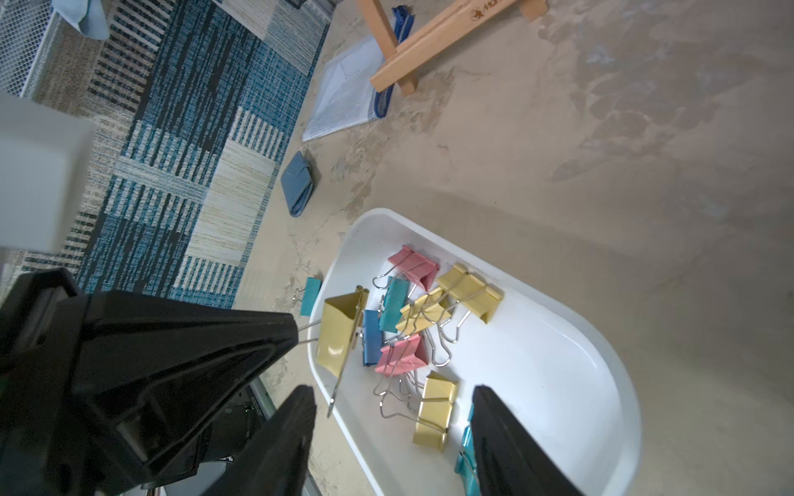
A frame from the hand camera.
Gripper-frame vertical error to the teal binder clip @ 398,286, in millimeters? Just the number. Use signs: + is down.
75
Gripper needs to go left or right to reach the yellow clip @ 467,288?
right
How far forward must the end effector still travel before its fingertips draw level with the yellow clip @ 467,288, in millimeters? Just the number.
134
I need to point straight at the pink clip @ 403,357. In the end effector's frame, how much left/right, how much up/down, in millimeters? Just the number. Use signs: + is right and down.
10, 112
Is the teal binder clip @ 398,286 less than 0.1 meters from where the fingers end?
no
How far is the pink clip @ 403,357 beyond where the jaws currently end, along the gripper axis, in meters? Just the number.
0.123
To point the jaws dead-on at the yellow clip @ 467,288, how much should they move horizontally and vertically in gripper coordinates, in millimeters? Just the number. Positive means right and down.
63, 48
